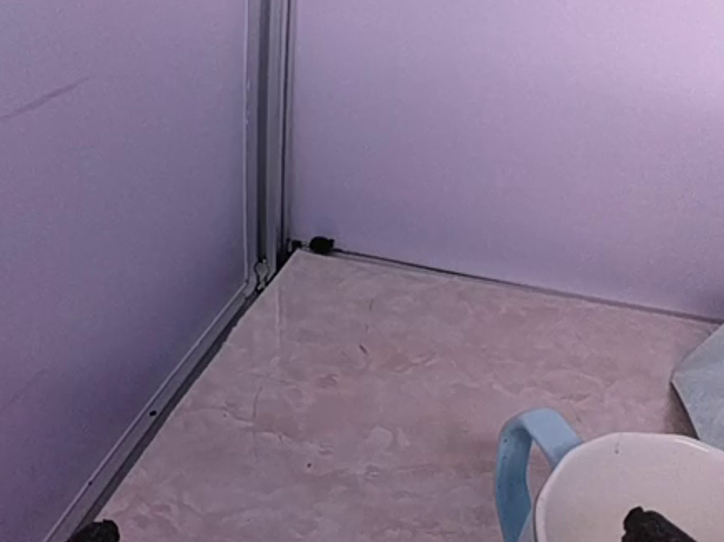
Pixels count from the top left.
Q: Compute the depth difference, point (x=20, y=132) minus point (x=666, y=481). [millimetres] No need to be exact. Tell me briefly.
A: Just about 57 millimetres.
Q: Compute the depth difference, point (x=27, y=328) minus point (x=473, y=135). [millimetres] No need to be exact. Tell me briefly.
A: Just about -199 millimetres.
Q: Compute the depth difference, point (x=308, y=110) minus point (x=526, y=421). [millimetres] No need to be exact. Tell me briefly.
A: Just about 273 millimetres.
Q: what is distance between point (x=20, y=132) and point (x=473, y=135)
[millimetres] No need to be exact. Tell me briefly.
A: Straight line: 325 millimetres.
